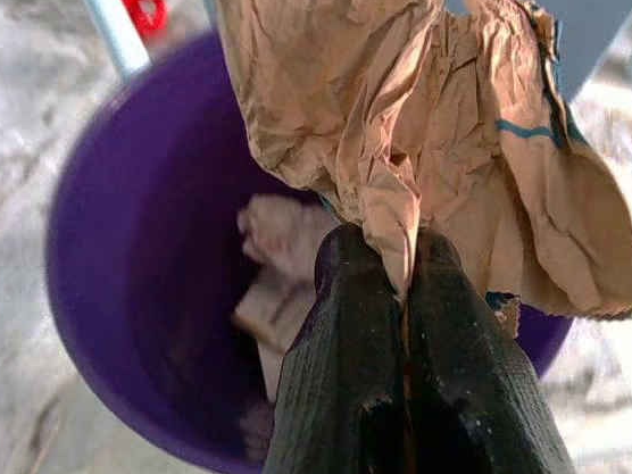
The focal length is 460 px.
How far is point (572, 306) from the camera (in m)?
0.107
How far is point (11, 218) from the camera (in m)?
0.900
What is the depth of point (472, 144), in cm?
12.2
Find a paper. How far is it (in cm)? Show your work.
Location: (415, 114)
Opposite edges: (270, 172), (555, 92)
Span in pixels = √((555 − 270)² + (172 − 92)²) = 296 px
Real span ≈ 8.3 cm
Distance from the camera = focal length × real span ÷ span in pixels = 460 × 8.3 ÷ 296 = 12.9 cm
